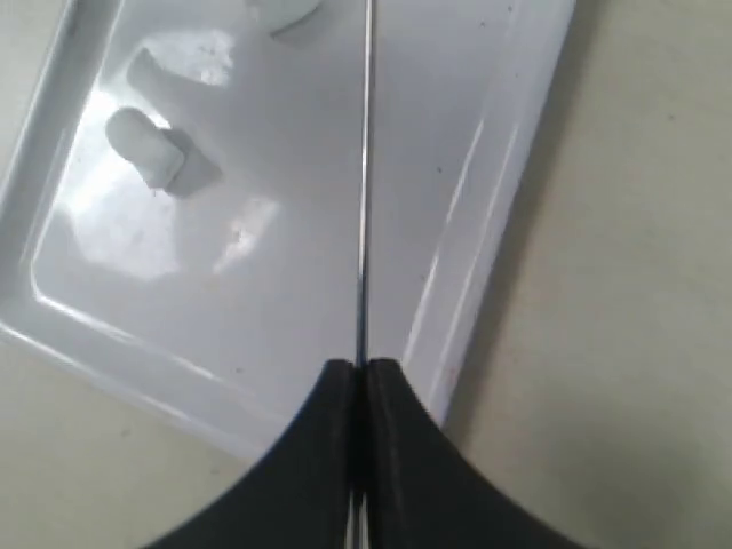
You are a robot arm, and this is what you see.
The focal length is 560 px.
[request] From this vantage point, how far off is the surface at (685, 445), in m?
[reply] 0.16 meters
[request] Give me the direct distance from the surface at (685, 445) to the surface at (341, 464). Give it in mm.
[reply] 128 millimeters
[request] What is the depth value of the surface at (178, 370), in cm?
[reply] 21 centimeters
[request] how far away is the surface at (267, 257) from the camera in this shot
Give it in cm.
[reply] 20 centimeters
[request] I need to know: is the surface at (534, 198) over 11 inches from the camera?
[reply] no
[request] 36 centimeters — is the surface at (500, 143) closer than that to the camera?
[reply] yes
